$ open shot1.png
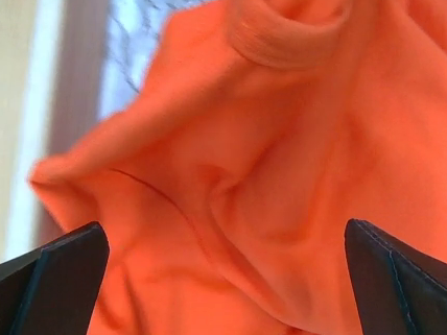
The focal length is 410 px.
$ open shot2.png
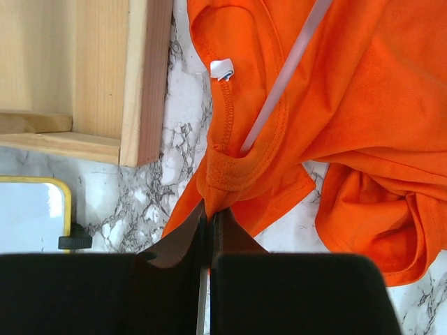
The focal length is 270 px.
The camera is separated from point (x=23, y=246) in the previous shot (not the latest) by 19.9 centimetres.
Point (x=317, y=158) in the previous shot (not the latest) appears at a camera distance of 18.9 centimetres.
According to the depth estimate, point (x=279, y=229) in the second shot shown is 27.6 centimetres from the camera.
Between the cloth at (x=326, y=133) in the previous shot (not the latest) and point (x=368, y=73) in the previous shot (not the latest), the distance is 3.6 centimetres.
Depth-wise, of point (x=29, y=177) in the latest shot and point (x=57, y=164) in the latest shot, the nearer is point (x=29, y=177) in the latest shot.
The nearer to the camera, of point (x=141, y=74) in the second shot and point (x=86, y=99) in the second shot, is point (x=141, y=74) in the second shot.
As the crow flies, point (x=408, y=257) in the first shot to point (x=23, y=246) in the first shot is 17.4 centimetres.
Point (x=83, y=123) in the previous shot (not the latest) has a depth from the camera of 24.0 centimetres.
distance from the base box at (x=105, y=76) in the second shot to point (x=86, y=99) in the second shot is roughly 3.1 centimetres
